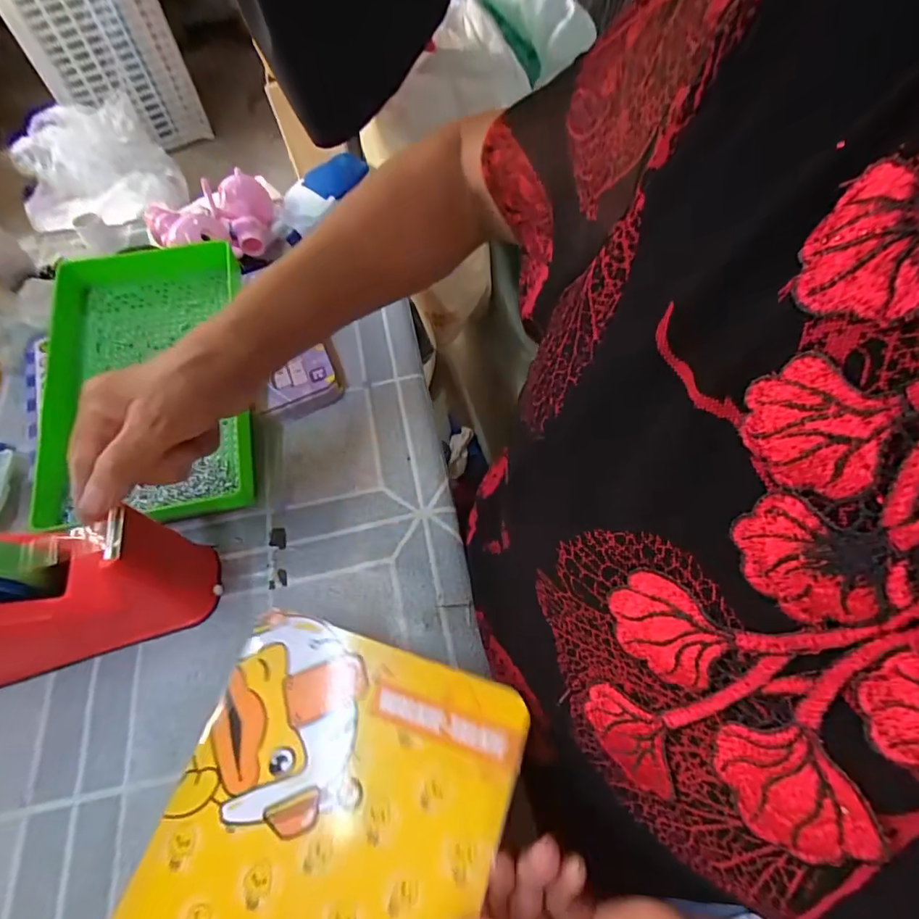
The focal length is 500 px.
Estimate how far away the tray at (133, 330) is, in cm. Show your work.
Endpoints: (159, 249), (159, 520)
Real size ≈ 22.6 cm
Size in the image = 520 - 249 = 271 px
Depth = focal length × real size / size in the image = 500 × 22.6 / 271 = 41.7 cm
